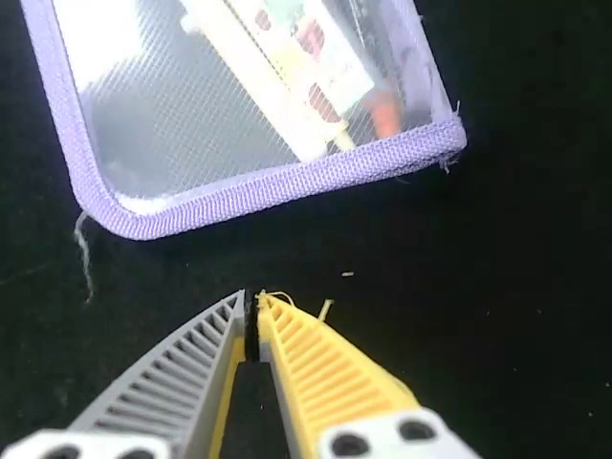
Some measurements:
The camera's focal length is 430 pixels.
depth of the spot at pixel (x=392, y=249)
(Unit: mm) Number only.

166

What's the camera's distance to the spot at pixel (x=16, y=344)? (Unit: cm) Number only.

15.4

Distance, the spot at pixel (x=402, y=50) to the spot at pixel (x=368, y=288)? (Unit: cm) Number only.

9.4

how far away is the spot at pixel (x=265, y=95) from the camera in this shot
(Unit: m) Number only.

0.172

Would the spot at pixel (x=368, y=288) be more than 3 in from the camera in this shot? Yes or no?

yes

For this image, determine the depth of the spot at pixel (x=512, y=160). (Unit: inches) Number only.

6.8

